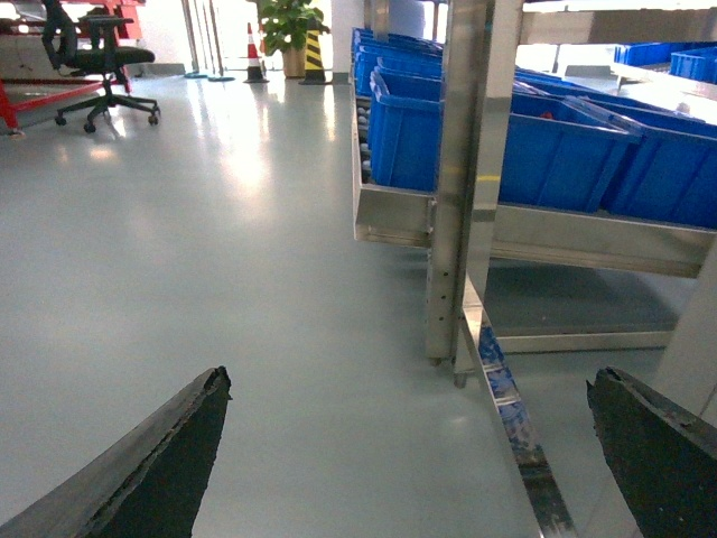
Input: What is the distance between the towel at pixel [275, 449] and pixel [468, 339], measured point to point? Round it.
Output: I can't spot any towel.
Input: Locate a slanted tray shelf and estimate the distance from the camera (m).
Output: [392, 213], 0.80 m
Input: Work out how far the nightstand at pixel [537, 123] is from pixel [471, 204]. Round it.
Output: This image doesn't seem to have a nightstand in it.
